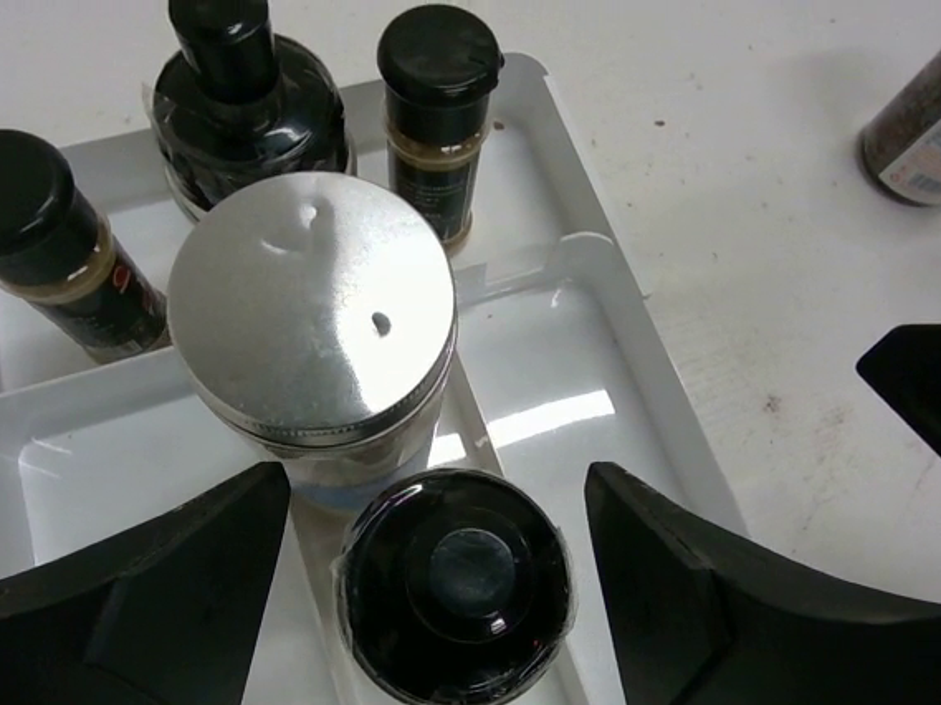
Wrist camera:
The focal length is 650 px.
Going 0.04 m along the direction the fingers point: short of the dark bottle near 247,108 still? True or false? True
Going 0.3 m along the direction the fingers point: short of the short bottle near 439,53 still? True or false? False
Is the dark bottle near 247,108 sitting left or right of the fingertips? Left, that's it.
